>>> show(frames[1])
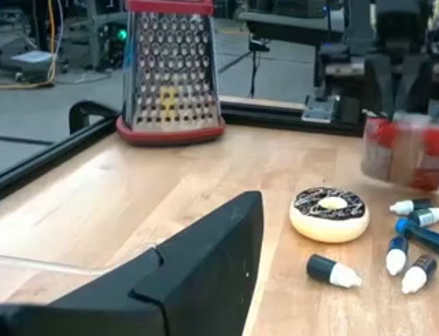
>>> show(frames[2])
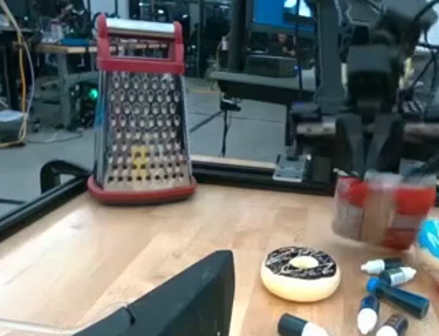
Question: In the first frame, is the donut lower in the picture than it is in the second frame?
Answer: no

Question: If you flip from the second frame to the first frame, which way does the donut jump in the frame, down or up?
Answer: up

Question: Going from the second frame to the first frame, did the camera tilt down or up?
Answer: down

